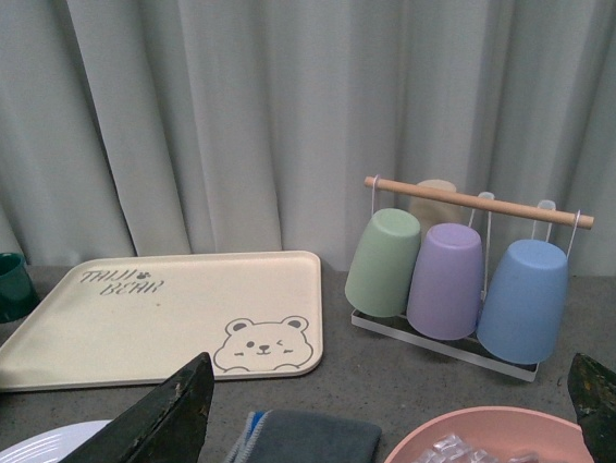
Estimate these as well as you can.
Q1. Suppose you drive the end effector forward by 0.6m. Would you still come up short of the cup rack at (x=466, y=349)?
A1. No

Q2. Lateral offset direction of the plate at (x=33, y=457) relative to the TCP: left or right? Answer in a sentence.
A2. To reach the plate at (x=33, y=457), the hand has to go left.

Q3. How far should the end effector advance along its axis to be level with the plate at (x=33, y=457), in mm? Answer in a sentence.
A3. The fingertips would come level with the plate at (x=33, y=457) after a forward move of 163mm.

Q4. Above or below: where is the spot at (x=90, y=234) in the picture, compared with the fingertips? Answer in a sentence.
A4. The spot at (x=90, y=234) appears above the fingertips in the picture.

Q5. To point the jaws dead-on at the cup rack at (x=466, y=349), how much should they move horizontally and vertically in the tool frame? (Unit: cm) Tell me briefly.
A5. Go 12.8cm to the right and 26.1cm down.

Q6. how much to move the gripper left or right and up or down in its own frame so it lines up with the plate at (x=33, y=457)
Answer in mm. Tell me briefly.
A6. Go 280mm to the left and 260mm down.

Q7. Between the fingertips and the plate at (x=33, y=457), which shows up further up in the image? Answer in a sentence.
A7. In the image, the fingertips appear further up.

